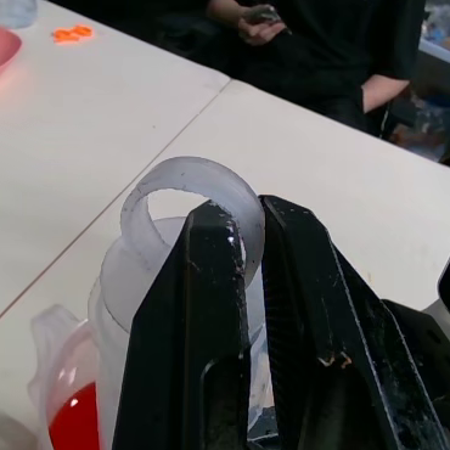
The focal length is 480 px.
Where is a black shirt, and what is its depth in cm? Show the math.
Position in the image: (349, 1)
Opposite edges: (239, 3), (419, 26)
Size in the image = √((419 - 239)² + (26 - 3)²) = 181 px
Actual size ≈ 45.5 cm
Distance = focal length × actual size / size in the image = 480 × 45.5 / 181 = 120.7 cm
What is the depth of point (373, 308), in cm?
6.9
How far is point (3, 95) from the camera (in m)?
0.530
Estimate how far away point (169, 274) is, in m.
0.075
